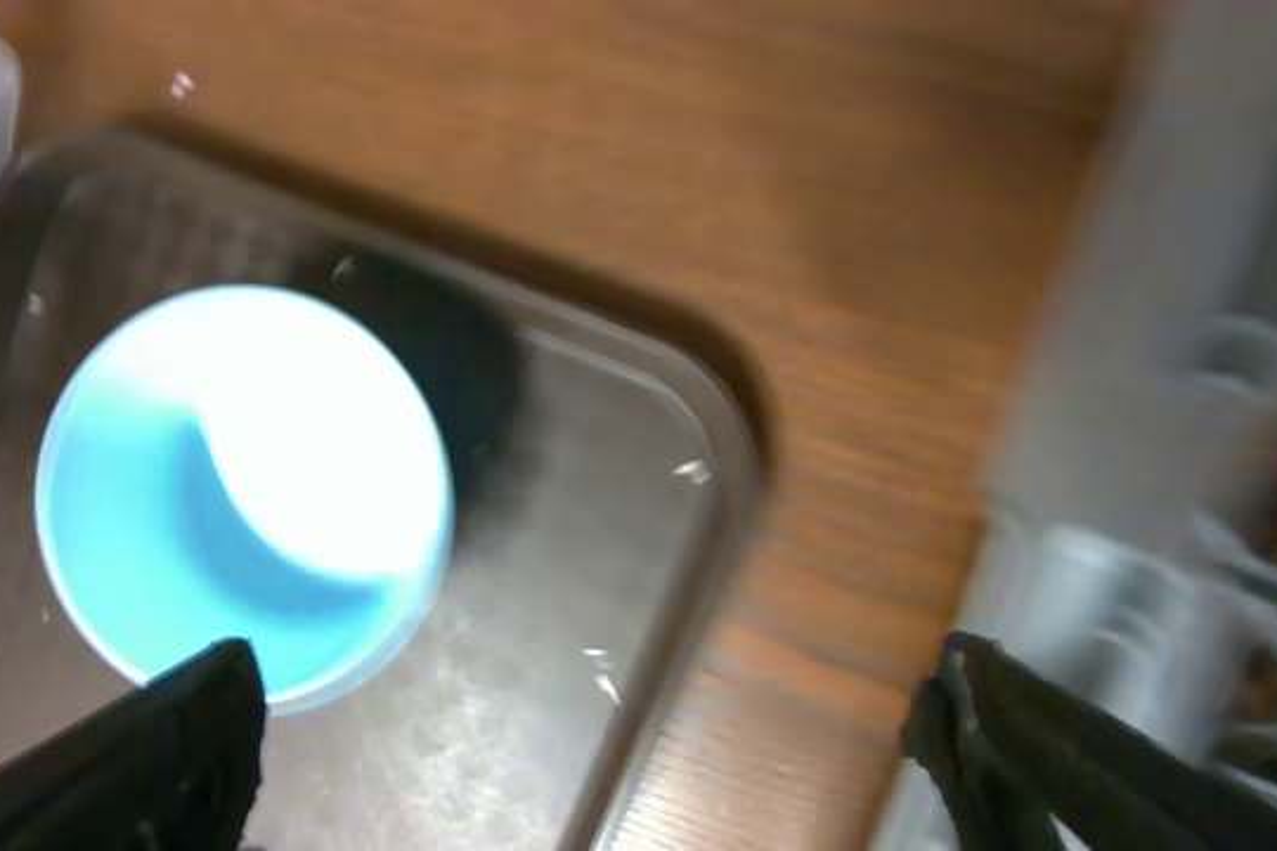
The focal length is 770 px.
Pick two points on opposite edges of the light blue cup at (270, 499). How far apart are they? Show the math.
Physical size ≈ 12.9 cm
Opposite edges: (41, 450), (448, 538)
Size in pixels = √((448 - 41)² + (538 - 450)²) = 416 px
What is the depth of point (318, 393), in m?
0.260
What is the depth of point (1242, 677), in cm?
21.1
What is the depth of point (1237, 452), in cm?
20.1
